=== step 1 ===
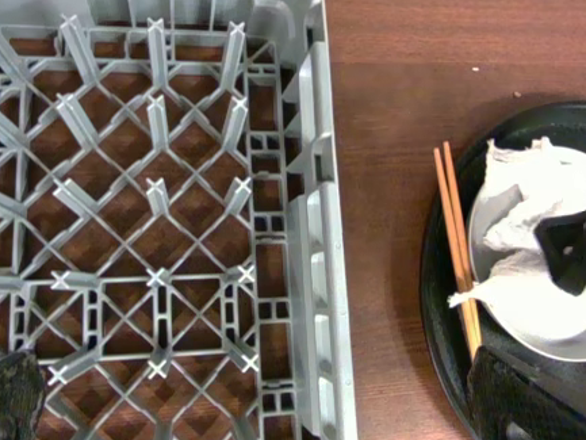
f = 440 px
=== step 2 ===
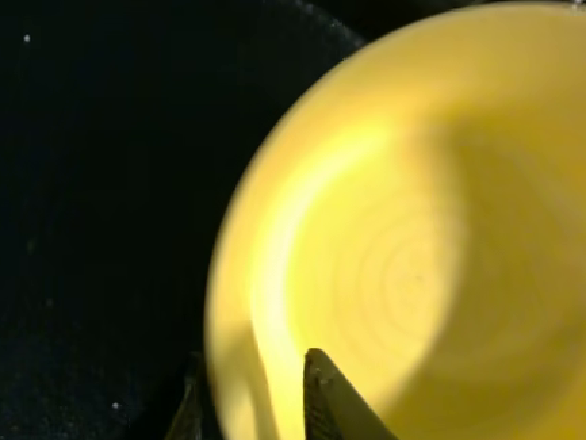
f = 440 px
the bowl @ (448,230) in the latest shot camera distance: 13.2cm
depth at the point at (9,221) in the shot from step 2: 11.5cm
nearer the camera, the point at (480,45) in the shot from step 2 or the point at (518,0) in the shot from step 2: the point at (480,45) in the shot from step 2
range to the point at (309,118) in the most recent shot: 11.5cm
